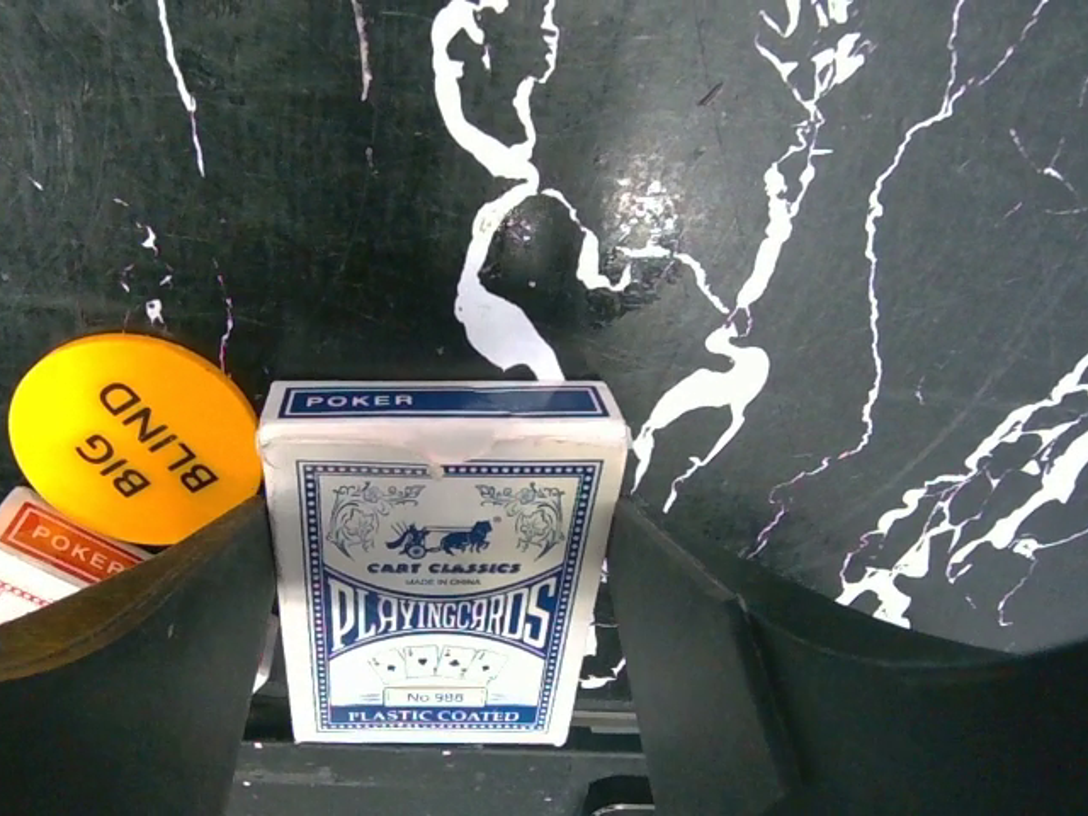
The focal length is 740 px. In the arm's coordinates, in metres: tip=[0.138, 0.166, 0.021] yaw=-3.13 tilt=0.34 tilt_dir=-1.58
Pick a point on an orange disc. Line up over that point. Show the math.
Orange disc: at (133, 420)
Where the gripper would land: (442, 509)
Gap right in the image: about -0.060 m
Gap up in the image: about 0.019 m
Image right, in the arm's axes = (cos(yaw), sin(yaw)) = (cos(-3.13), sin(-3.13)) = (-1.000, -0.012)
Image up, in the arm's axes = (-sin(yaw), cos(yaw)) = (0.012, -1.000)
Move = gap right * image right + gap up * image up = -0.060 * (-1.000, -0.012) + 0.019 * (0.012, -1.000) = (0.060, -0.018) m
Goal = tip + move = (0.138, 0.166) + (0.060, -0.018) = (0.198, 0.148) m
Length of the move = sqrt(0.060^2 + (-0.018)^2) = 0.063 m
Lined up already (within 0.02 m)? 0.063 >= 0.02, so no
